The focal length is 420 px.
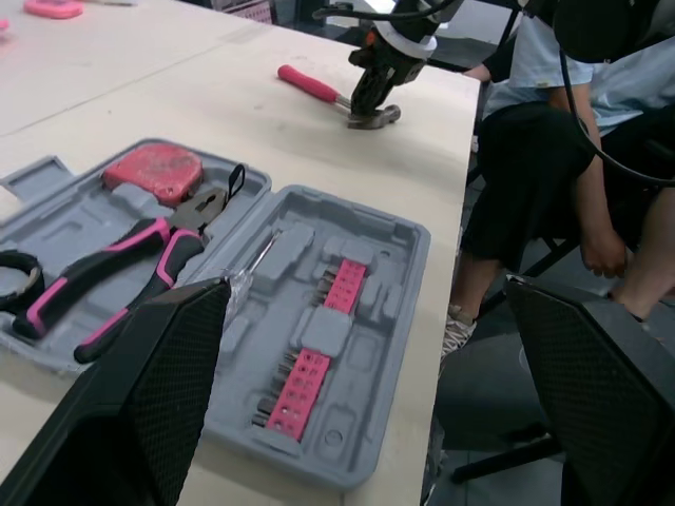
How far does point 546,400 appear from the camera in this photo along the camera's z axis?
0.08m

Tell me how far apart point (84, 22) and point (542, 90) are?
89.8cm

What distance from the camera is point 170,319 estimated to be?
6.9cm

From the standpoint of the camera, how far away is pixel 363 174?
1.298 feet

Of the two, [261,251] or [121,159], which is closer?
[261,251]

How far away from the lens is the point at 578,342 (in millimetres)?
72

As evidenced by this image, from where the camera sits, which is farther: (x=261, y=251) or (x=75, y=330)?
(x=261, y=251)

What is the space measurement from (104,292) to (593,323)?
238 millimetres

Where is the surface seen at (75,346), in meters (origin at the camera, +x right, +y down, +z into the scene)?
(-0.129, 0.046, 0.203)

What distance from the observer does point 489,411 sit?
377mm

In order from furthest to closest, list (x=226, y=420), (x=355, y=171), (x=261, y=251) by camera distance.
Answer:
(x=355, y=171)
(x=261, y=251)
(x=226, y=420)

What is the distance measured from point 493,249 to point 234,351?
0.78 metres

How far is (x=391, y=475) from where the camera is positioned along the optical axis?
190mm

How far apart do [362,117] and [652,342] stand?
1.472 ft

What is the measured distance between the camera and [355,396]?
0.682ft

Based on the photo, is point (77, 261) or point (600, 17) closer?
point (77, 261)

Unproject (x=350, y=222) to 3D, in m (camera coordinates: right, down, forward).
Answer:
(0.011, -0.024, 0.319)

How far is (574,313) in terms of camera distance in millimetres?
73

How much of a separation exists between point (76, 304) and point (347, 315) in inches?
5.83

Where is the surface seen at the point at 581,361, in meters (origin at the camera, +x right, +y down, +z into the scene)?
(0.043, 0.019, 0.071)

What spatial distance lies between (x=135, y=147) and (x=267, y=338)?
21.2 centimetres

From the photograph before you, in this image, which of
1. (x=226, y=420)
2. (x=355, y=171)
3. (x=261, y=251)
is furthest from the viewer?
(x=355, y=171)

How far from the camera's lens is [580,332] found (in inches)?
2.81
